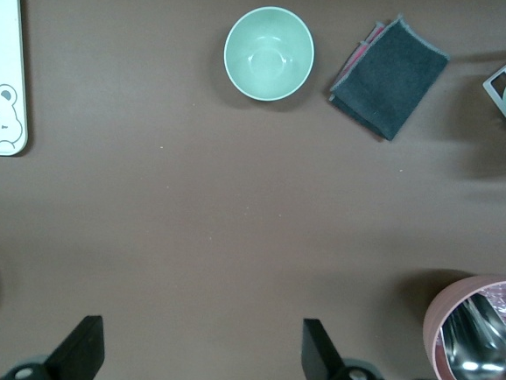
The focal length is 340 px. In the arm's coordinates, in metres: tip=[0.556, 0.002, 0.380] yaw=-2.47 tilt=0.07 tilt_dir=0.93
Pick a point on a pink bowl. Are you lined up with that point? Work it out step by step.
Pink bowl: at (462, 289)
Where the gripper would land: (236, 208)
Gap right in the image ≈ 0.313 m
Gap up in the image ≈ -0.104 m
Image right, in the arm's axes = (cos(yaw), sin(yaw)) = (cos(-2.47), sin(-2.47)) = (-0.783, -0.622)
Image up, in the arm's axes = (-sin(yaw), cos(yaw)) = (0.622, -0.783)
Move = gap right × image right + gap up × image up = 0.313 × (-0.783, -0.622) + (-0.104) × (0.622, -0.783) = (-0.310, -0.113) m
New position = tip + move = (0.556, 0.002) + (-0.310, -0.113) = (0.246, -0.111) m
Distance to move = √((-0.310)² + (-0.113)²) = 0.330 m
Lined up (within 0.02 m)? 0.330 ≥ 0.02, so no
